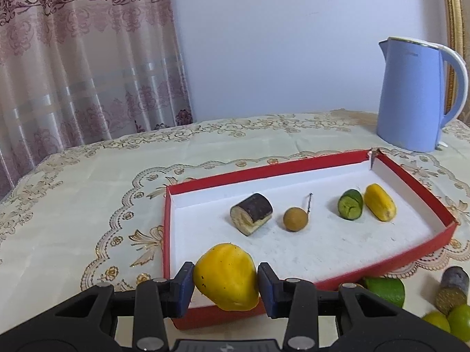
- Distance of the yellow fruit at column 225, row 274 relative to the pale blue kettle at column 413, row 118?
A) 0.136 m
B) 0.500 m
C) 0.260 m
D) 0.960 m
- B
